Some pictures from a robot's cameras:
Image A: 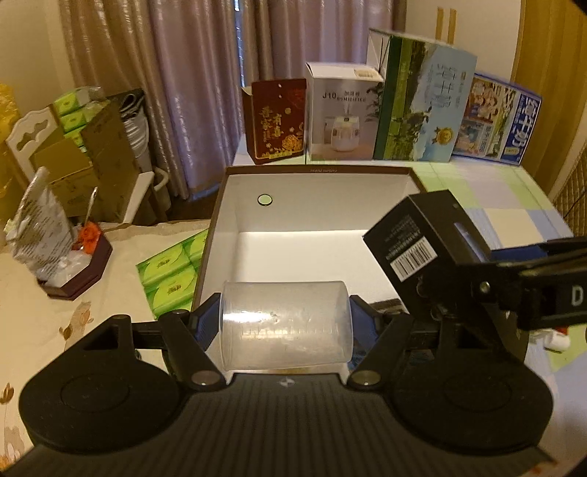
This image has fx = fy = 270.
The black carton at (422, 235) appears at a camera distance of 13.0cm.
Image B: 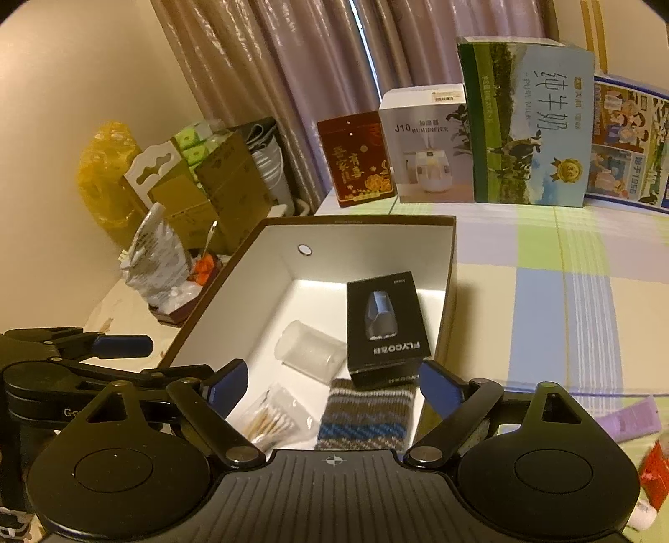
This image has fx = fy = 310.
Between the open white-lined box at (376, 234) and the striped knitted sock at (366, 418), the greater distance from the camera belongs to the open white-lined box.
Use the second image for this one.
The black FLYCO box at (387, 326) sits 30.1cm from the camera.
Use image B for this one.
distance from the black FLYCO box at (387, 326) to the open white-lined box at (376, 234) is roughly 10.5cm
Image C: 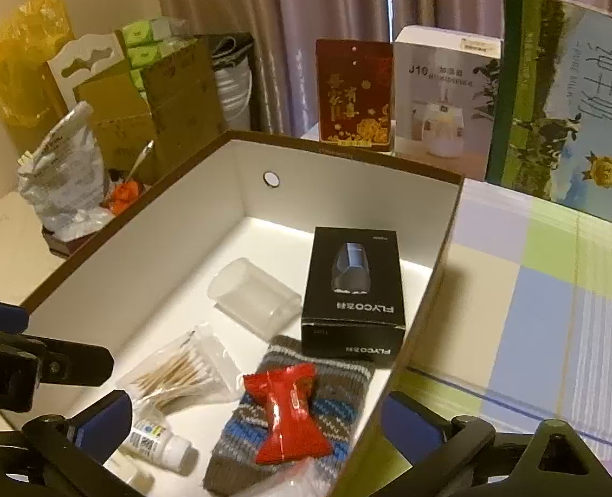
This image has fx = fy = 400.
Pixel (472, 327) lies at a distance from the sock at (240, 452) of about 23.0cm.
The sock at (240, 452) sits 24.0cm from the camera.
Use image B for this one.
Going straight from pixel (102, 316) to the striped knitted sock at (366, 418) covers 137.4cm.
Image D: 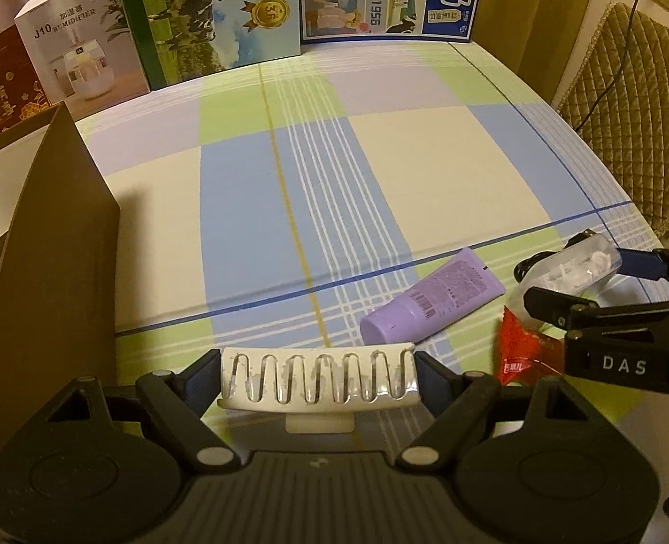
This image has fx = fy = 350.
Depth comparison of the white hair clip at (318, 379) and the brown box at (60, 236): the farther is the brown box.
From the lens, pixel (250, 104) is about 32.9cm away.
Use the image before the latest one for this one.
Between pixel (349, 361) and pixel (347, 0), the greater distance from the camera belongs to pixel (347, 0).
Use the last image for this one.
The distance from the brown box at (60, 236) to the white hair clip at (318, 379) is 16.0cm.
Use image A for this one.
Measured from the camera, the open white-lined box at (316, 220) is 38.5cm away.
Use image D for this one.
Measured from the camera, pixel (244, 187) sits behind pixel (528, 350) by 9.2cm.
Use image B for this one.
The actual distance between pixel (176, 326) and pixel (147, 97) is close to 124.7cm.
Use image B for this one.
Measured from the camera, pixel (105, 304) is 118.6cm away.
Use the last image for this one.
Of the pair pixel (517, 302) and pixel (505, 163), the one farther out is pixel (505, 163).
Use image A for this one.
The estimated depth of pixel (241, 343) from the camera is 11.8cm.
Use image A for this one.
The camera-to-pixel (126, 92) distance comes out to 108.8cm.
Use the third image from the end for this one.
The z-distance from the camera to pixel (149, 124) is 125.3cm.
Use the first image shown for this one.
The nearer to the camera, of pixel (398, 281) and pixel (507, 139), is pixel (398, 281).
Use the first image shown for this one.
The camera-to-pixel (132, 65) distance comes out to 104.5cm.
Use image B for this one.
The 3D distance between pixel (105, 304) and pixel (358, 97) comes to 152.5cm.
